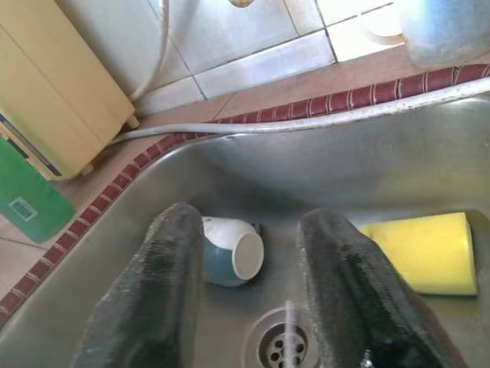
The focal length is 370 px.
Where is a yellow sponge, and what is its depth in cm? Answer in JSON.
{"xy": [429, 249], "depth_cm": 30.5}
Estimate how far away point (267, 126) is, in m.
0.348
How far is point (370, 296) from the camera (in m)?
0.063
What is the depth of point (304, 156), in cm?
35.2
